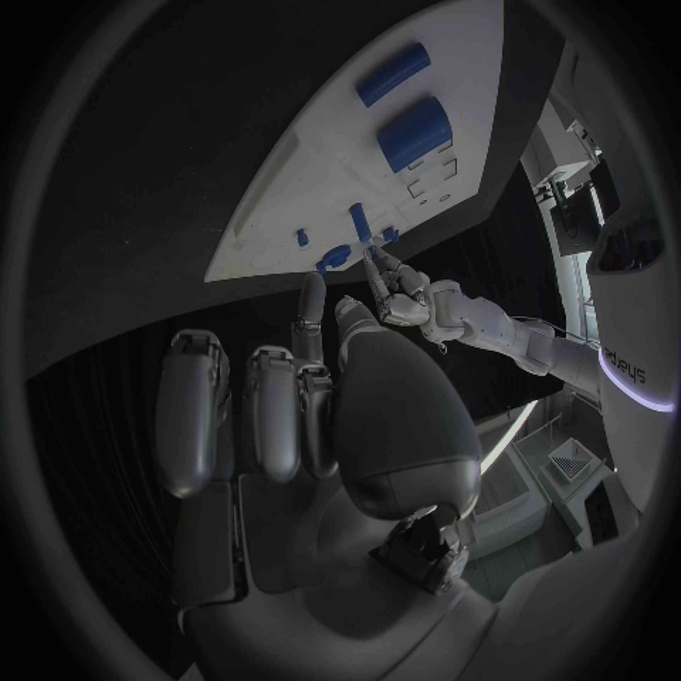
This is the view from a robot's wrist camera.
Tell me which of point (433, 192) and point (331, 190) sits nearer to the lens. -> point (331, 190)
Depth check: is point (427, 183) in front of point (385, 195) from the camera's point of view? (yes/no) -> yes
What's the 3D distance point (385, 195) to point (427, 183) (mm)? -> 59 millimeters
